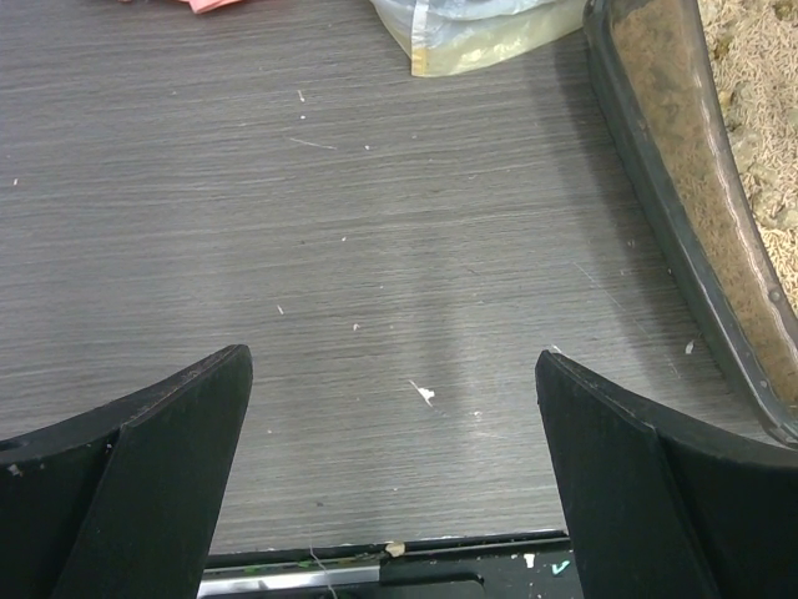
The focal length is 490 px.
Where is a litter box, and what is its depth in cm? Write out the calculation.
Pixel: (650, 56)
Endpoints: (655, 235), (749, 205)
Size in pixels = sqrt((749 - 655)^2 + (235 - 205)^2) = 99 px
True size ≈ 5.9 cm
Distance from the camera = focal length * true size / size in pixels = 490 * 5.9 / 99 = 29.2 cm
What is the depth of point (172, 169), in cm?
37.0
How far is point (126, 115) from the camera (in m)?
0.376
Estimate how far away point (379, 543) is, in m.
0.333
